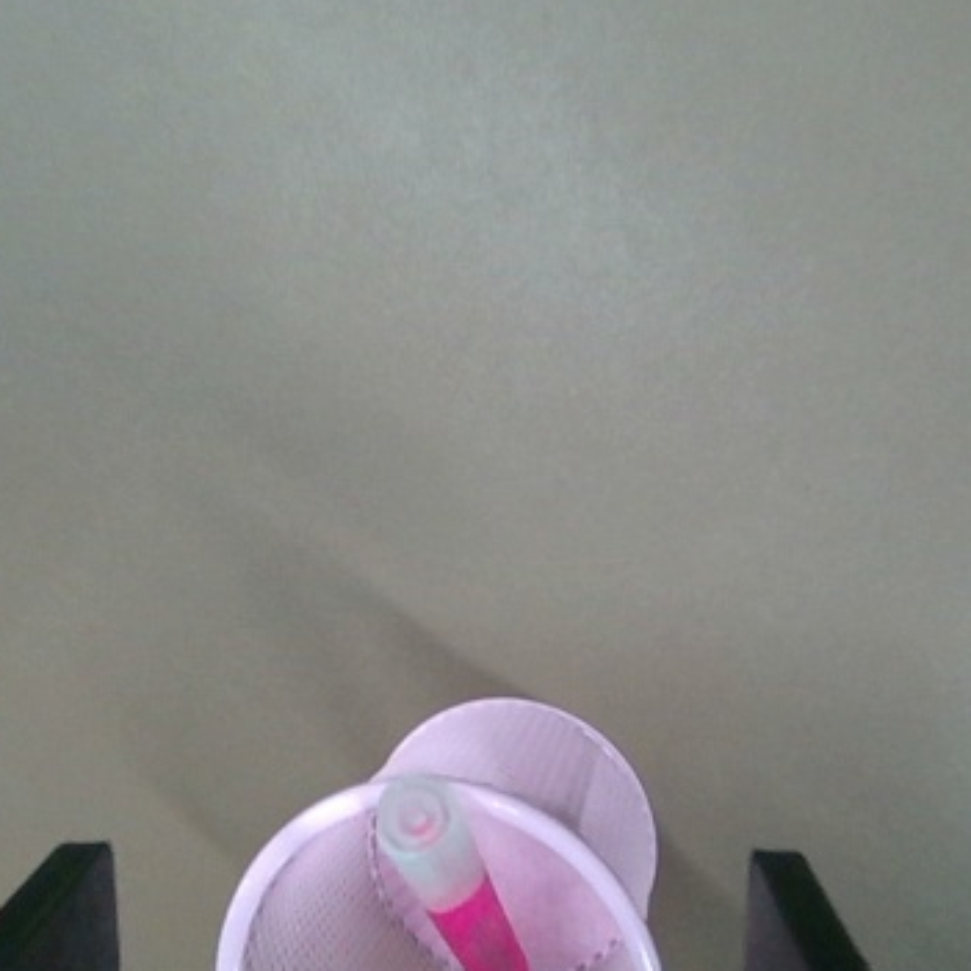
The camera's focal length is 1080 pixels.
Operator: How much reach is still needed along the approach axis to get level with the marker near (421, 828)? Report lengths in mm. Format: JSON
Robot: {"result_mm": 31}
